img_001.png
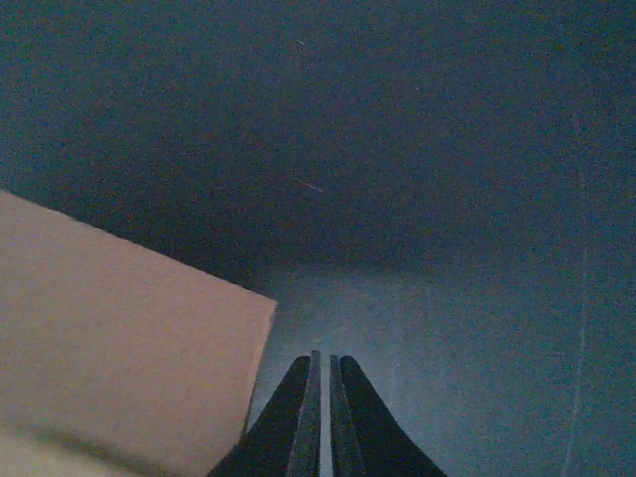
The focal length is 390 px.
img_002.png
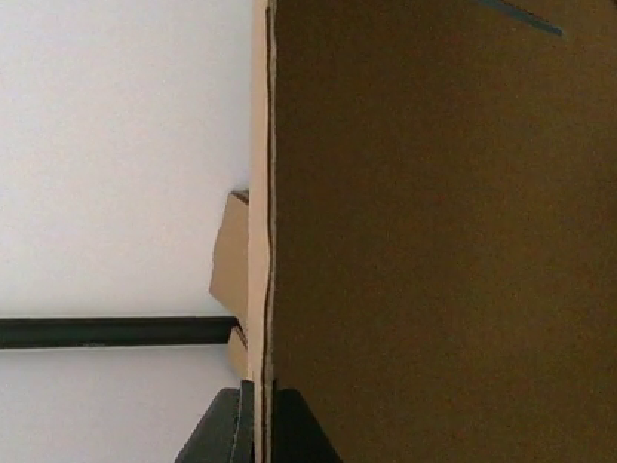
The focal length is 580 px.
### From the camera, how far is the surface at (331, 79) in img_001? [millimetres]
147mm.

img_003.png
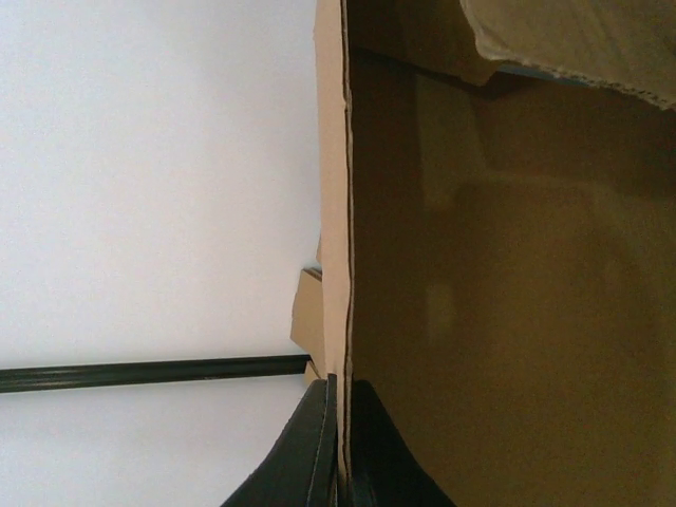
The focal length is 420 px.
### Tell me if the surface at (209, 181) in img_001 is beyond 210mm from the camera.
No.

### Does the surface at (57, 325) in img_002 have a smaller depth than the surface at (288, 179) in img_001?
No.

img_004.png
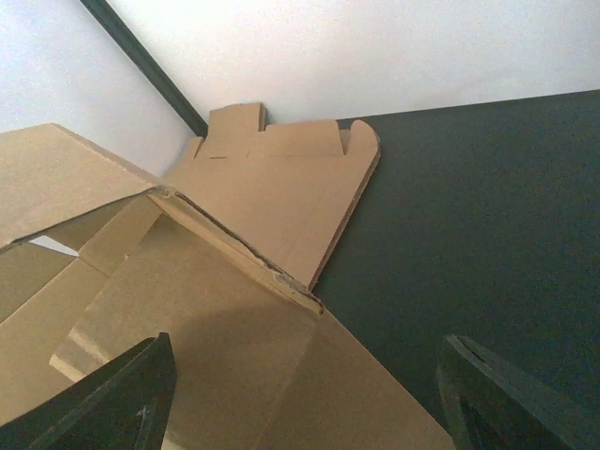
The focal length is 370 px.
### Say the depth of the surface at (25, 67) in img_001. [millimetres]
158mm.

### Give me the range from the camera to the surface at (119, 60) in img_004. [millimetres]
784mm.

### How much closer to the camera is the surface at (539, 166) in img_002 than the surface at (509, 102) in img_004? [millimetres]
322mm.

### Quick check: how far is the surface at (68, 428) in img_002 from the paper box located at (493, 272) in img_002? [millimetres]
658mm.

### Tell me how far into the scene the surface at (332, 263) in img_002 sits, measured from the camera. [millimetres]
138mm.

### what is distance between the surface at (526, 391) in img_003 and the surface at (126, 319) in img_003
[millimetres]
728mm.

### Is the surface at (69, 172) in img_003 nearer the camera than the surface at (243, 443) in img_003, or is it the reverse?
The surface at (69, 172) in img_003.

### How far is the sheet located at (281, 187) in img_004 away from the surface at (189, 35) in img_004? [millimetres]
359mm.

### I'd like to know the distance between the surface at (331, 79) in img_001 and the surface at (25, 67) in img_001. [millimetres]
126mm.

